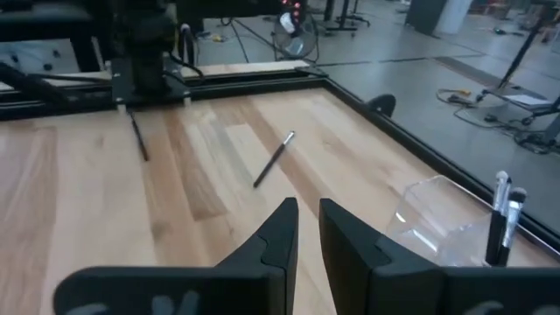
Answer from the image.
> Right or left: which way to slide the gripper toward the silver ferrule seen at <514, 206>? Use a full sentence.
The silver ferrule seen at <514, 206> is positioned to the gripper's right.
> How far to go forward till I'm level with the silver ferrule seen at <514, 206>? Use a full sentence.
The fingertips would draw even with the silver ferrule seen at <514, 206> after a forward move of 11.2 centimeters.
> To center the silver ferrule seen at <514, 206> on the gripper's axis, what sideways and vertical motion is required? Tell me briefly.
Move the gripper 18.5 centimeters right and 6.5 centimeters down.
